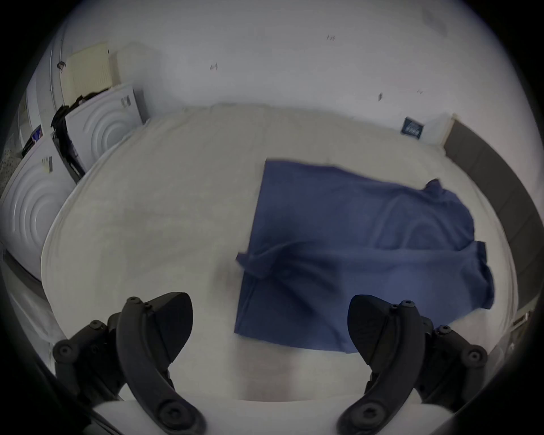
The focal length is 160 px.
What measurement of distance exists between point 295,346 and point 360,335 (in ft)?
0.350

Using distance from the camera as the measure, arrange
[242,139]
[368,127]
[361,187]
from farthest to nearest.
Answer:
[368,127] → [242,139] → [361,187]

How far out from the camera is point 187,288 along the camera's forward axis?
0.173 metres

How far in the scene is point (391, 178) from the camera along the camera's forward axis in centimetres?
33.3

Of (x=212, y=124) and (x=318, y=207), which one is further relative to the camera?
(x=212, y=124)

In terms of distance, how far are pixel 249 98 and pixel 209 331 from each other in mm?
1056

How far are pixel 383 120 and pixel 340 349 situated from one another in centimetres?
115.0

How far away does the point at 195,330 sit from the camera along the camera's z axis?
14.3 centimetres

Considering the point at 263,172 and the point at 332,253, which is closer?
the point at 332,253

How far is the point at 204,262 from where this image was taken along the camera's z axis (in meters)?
0.197

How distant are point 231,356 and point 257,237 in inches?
6.15

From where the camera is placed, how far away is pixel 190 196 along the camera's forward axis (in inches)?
10.59

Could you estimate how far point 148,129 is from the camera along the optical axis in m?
0.558

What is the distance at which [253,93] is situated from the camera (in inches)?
29.75

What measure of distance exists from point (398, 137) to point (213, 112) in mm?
950

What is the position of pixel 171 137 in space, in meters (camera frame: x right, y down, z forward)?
(-0.353, -0.284, 0.450)

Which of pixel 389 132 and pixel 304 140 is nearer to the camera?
pixel 304 140

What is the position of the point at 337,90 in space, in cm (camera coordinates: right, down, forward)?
(36.9, -71.9, 67.1)

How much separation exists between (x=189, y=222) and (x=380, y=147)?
0.610m

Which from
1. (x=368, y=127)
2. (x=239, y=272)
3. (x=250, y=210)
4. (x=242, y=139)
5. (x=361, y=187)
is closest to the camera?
(x=239, y=272)

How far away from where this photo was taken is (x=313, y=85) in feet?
2.223

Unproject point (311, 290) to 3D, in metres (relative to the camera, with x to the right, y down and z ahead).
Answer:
(0.047, 0.088, 0.179)

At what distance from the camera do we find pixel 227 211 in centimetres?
25.0
